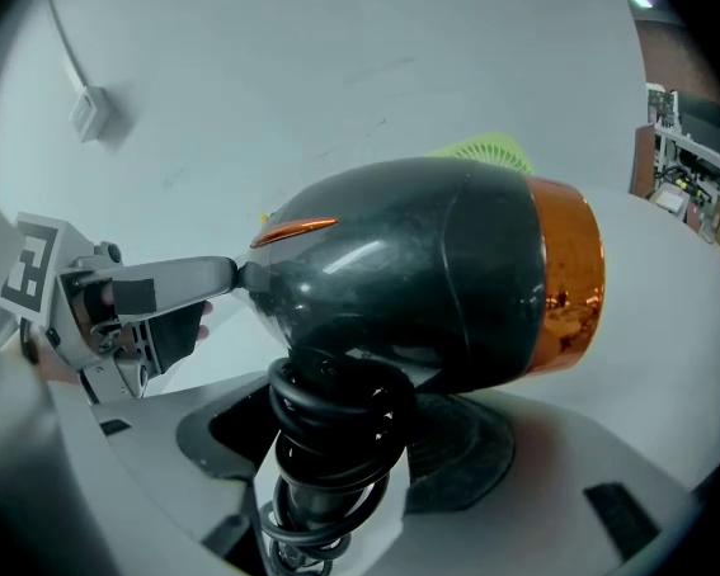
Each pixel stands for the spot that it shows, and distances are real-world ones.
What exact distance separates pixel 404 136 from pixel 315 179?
169 mm

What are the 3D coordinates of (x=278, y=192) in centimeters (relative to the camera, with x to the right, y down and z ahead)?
(-13.9, -16.7, 29.2)

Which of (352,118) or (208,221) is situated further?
(208,221)

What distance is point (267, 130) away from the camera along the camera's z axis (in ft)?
0.738

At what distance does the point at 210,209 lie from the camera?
0.916ft

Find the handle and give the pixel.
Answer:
(323, 459)

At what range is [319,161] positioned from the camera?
0.275m

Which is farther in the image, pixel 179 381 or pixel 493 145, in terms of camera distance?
pixel 179 381

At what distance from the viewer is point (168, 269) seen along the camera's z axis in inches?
2.91

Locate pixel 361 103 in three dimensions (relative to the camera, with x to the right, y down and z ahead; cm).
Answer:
(0.8, -28.7, 22.6)

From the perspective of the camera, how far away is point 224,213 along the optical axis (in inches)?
11.47

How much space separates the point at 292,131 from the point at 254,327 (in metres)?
0.358

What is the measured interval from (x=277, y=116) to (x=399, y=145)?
0.668ft

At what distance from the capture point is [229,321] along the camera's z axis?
407 mm

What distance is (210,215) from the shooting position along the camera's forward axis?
0.285 m

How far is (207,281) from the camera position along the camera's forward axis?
90mm

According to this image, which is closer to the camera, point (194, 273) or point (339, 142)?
point (194, 273)

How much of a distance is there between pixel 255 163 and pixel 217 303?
35.0 centimetres
